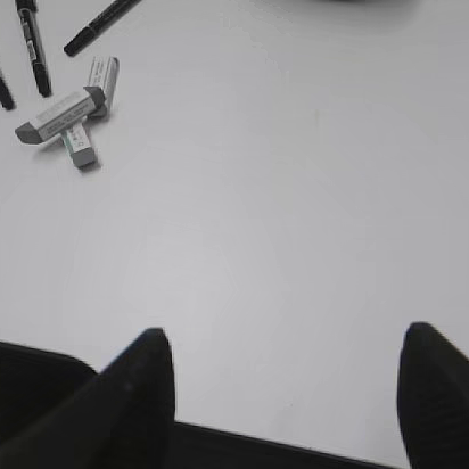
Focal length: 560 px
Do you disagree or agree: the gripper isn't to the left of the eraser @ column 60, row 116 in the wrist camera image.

Agree

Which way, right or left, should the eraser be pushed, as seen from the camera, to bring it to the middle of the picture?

Right

